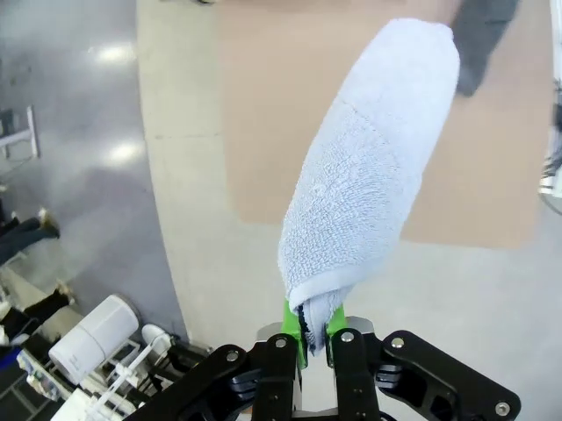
(1) Looking at this photo, is point (381, 72) farther from the camera than point (14, 275)? (yes/no)
Solution: no
(2) point (167, 251) vs point (419, 222), which is further away
Solution: point (167, 251)
(3) Could you check if point (86, 55) is closer to the camera than 3 meters? (yes/no)
Solution: yes
(4) checking depth order, point (245, 343) or point (377, 234) nearer the camera?
Solution: point (377, 234)
